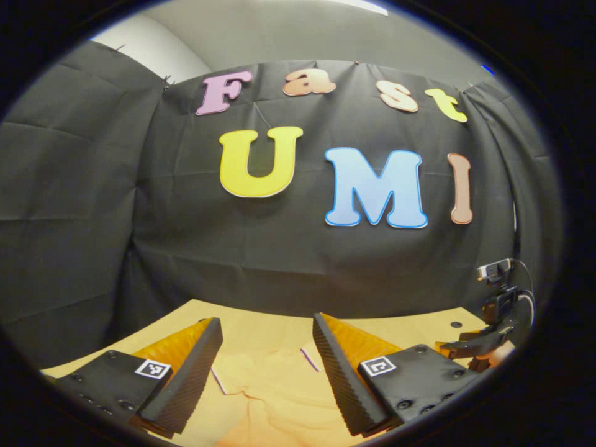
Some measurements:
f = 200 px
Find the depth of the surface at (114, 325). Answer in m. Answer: 0.548
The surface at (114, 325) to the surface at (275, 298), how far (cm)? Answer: 90.2
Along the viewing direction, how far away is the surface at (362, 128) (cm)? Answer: 64.7
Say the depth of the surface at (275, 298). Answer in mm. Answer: 669
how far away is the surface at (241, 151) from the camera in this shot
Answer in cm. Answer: 68.8
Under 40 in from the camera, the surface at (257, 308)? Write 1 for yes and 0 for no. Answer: 1
